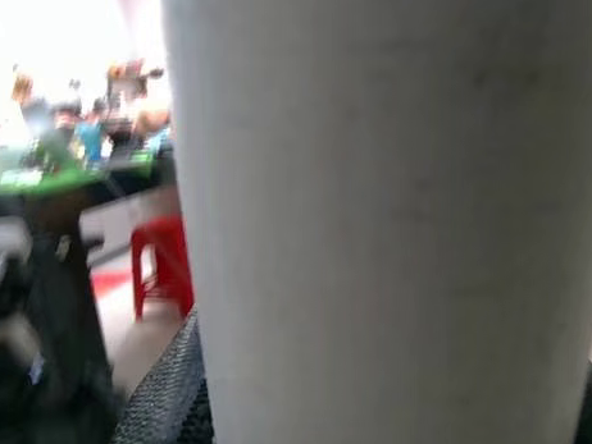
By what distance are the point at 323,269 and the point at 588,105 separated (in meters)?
0.027

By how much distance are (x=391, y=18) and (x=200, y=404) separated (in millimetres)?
48

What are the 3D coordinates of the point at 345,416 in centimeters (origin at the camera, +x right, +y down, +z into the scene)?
(0.5, 2.0, 5.2)

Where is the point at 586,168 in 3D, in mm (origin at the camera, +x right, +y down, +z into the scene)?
(27, -5, 46)

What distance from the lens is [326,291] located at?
4.8 centimetres

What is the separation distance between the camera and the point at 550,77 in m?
0.041

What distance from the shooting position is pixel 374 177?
0.043 metres

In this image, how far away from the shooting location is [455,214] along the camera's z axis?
4.5 cm

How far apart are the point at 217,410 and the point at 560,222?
0.041 m

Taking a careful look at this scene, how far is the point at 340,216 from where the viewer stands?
0.045 m

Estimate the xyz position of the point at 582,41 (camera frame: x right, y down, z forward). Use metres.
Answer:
(0.023, -0.015, 0.041)

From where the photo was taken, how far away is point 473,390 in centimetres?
5.2

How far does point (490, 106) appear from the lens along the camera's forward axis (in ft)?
0.135

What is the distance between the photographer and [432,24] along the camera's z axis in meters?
0.039

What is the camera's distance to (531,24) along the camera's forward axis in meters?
0.039
